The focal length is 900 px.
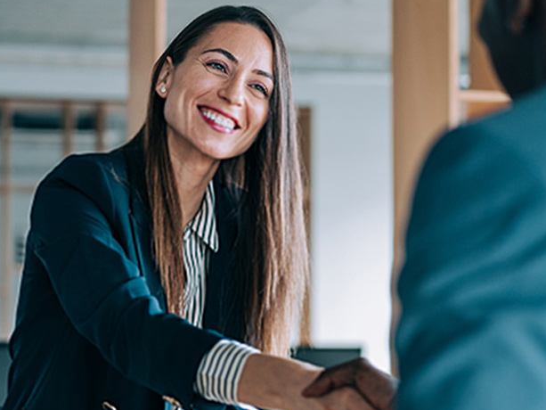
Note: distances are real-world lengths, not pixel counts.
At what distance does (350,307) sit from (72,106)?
3.45 meters

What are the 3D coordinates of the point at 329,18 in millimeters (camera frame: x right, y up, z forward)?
(449, 1493, 7147)

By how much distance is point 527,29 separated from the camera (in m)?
0.66

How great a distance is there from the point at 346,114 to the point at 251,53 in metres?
7.80

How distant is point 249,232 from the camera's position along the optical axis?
5.03 feet

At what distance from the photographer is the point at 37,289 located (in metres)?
1.37

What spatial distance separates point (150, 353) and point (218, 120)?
461mm

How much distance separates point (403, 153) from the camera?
127 inches

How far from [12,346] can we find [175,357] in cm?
43

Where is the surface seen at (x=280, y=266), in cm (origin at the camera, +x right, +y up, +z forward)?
(1, -11, 154)

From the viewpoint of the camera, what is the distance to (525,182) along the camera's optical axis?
523 mm

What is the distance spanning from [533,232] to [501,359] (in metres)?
0.08

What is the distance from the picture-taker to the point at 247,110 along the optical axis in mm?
1467

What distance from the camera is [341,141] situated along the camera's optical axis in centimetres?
917

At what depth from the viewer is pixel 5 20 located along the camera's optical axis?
7330 mm

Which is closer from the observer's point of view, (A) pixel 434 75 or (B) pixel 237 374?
(B) pixel 237 374

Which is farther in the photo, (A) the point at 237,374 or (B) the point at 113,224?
(B) the point at 113,224

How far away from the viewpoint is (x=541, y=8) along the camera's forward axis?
65cm

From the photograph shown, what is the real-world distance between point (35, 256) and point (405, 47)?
2.12m

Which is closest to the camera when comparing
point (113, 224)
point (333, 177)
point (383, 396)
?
point (383, 396)

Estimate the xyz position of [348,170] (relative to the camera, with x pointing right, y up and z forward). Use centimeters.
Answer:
(78, 35, 916)

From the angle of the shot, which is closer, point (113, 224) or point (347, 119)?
point (113, 224)

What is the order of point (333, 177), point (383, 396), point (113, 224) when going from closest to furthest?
point (383, 396)
point (113, 224)
point (333, 177)
